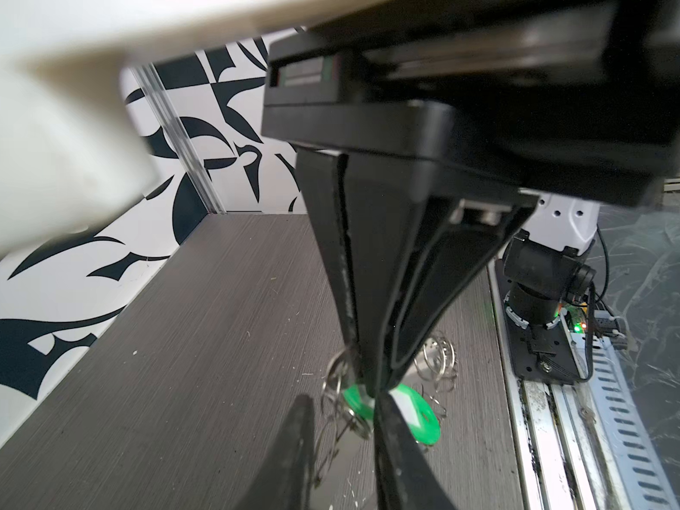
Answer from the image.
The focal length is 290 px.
Am I to the right of the green tag, meaning I should slide left? True or false?
false
The green tag: does the gripper go up or down in its camera picture to point straight at it?
down
What is the depth value of the green tag?
11.9 centimeters
